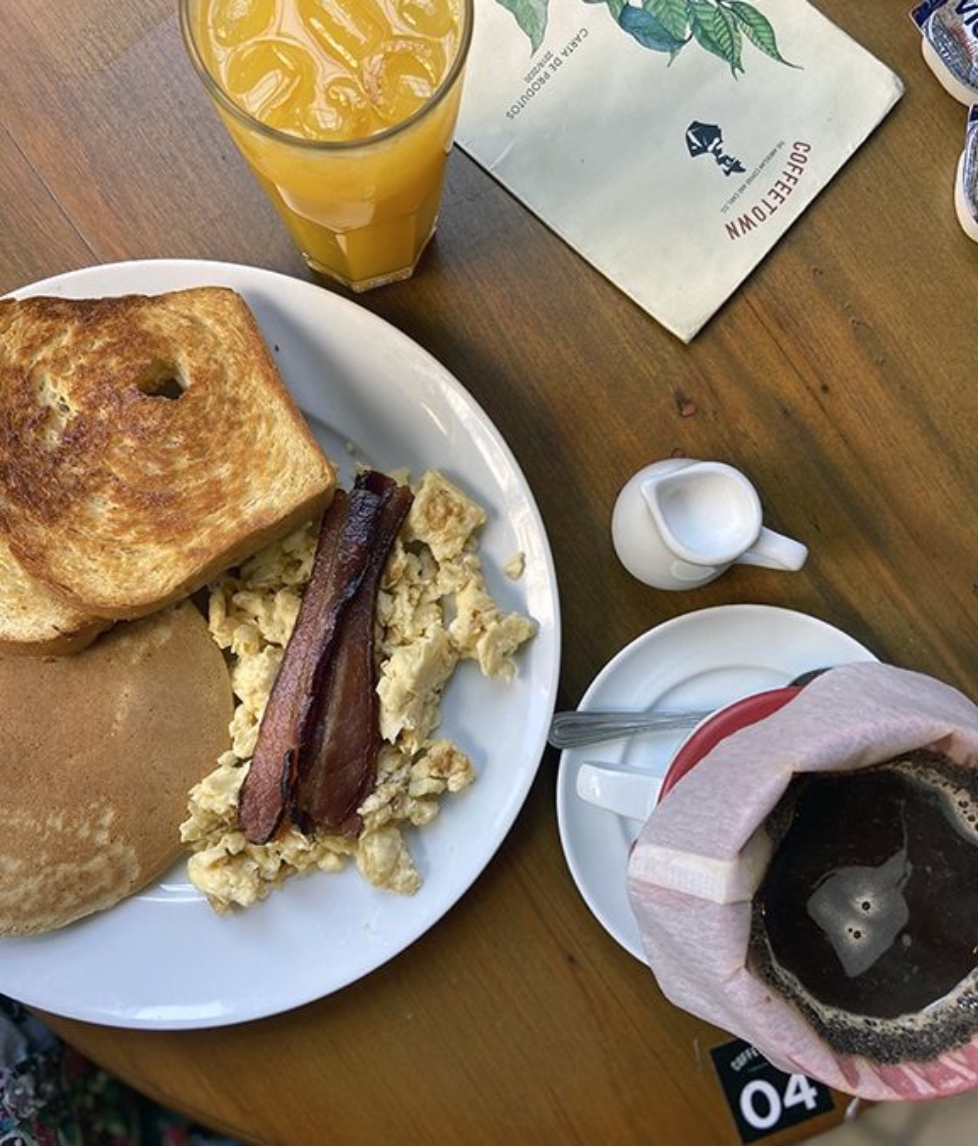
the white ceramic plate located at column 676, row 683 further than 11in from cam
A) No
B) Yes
B
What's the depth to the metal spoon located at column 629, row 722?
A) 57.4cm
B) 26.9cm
A
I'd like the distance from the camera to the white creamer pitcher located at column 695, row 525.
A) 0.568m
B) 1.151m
A
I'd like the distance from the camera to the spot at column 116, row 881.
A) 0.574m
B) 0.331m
A
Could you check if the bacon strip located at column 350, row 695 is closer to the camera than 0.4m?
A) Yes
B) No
B
